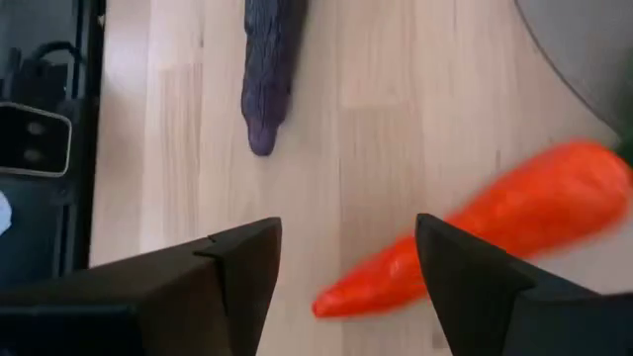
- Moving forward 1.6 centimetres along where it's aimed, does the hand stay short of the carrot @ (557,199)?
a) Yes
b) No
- a
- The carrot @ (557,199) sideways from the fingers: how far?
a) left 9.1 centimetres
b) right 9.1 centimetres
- b
